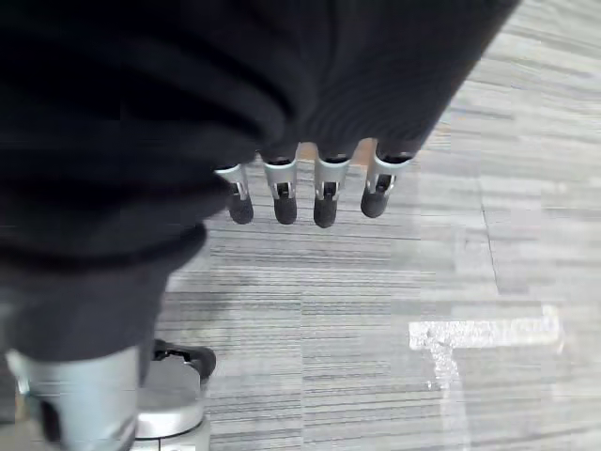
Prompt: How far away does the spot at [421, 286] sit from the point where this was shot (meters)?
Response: 0.62 meters

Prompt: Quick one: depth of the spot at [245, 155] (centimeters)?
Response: 8 centimeters

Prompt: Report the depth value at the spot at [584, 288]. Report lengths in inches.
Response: 26 inches

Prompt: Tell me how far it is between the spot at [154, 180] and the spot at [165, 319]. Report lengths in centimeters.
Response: 55 centimeters

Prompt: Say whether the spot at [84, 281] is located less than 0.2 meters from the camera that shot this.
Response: Yes

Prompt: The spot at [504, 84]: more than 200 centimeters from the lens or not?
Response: No

